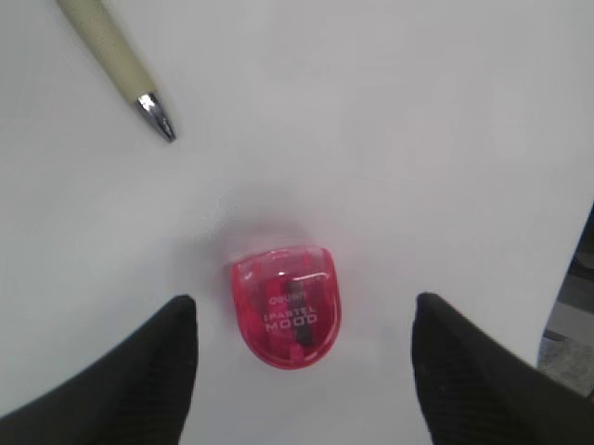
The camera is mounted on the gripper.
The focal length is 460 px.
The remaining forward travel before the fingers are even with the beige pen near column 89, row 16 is 2.0 inches.
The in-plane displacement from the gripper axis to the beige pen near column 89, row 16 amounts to 2.6 inches to the left and 3.0 inches up.
